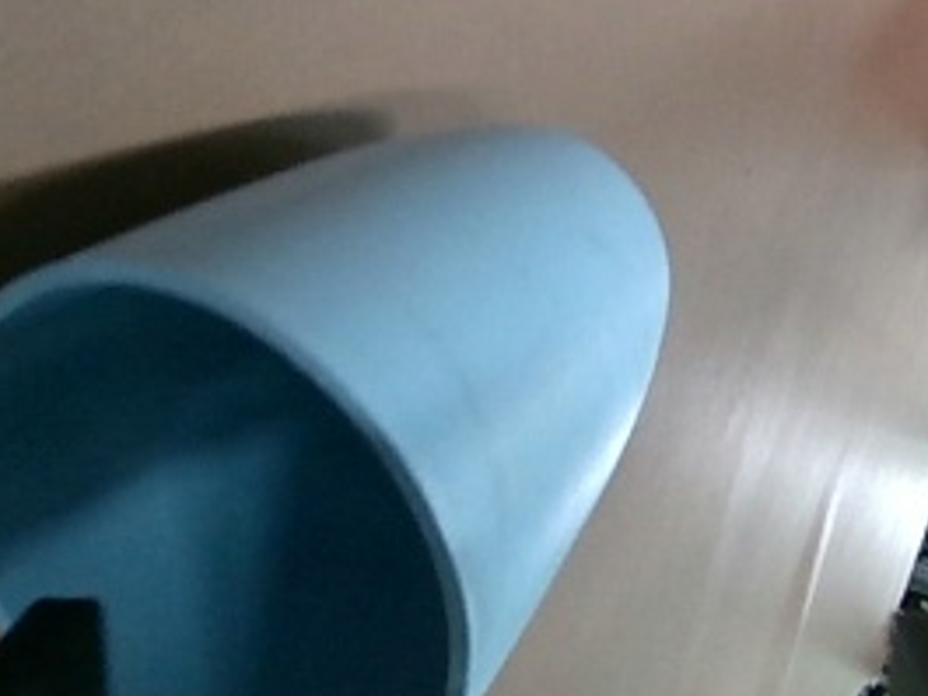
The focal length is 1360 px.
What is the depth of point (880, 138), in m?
0.62
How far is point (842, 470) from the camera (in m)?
0.82
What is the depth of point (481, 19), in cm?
26.8
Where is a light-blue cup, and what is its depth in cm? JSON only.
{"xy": [274, 473], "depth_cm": 20.9}
